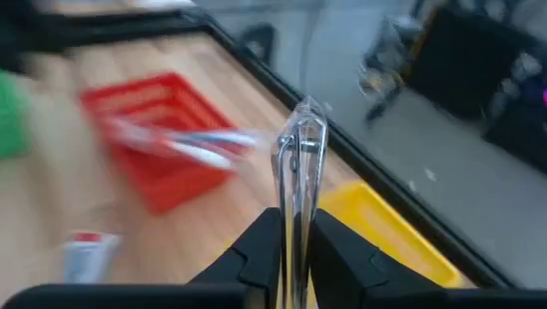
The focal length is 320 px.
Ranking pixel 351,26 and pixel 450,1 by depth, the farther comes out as pixel 351,26.
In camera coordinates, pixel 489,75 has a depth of 6.8 ft.
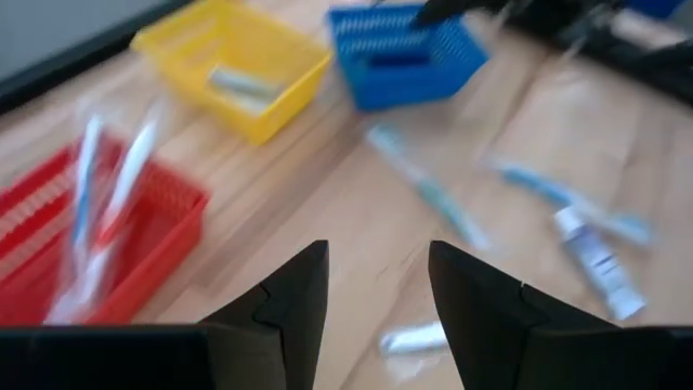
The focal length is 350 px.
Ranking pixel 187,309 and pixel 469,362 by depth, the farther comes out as pixel 187,309.
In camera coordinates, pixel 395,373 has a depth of 0.8 ft.
